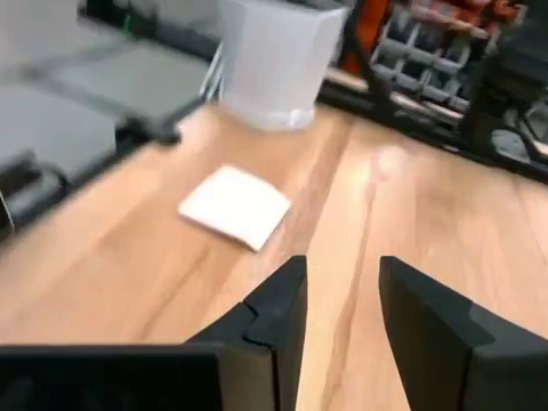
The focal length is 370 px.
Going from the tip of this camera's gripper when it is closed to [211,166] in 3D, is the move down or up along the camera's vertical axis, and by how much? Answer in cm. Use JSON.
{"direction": "up", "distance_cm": 5.8}

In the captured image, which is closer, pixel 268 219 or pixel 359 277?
pixel 359 277

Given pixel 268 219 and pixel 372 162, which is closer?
pixel 268 219

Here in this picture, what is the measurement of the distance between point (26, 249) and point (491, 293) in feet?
1.168

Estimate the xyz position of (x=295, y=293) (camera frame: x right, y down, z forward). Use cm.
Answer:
(0.5, 1.9, 7.8)

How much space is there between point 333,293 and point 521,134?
1.402ft

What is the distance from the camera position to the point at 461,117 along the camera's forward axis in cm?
54.1

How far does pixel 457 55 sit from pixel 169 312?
2054 millimetres

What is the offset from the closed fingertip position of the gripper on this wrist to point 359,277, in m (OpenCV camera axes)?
(0.048, 0.039, 0.182)

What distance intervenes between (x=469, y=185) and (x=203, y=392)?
49.0cm

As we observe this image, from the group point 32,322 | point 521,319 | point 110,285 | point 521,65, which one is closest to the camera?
point 32,322

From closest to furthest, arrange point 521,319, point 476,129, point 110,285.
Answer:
point 110,285 < point 521,319 < point 476,129

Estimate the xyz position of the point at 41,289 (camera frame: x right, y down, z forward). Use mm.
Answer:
(-138, 50, 231)

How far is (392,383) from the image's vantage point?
0.224m

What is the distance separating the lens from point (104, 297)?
0.234m

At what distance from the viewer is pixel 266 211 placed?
323 mm

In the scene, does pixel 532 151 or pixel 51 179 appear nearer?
pixel 51 179

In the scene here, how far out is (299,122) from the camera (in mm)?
452

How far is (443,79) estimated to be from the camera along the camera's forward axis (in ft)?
6.160

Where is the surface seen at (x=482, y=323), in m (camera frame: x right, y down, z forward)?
(0.037, 0.021, 0.061)

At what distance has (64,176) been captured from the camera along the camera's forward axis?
31.2cm

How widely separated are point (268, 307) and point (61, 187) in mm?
284

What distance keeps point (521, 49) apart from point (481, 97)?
0.249ft

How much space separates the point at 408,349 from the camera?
0.080m

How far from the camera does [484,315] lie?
6.4cm

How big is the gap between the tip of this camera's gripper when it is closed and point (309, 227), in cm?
21.8

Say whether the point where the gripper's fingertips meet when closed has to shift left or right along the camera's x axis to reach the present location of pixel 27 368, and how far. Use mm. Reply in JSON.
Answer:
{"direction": "left", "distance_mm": 44}
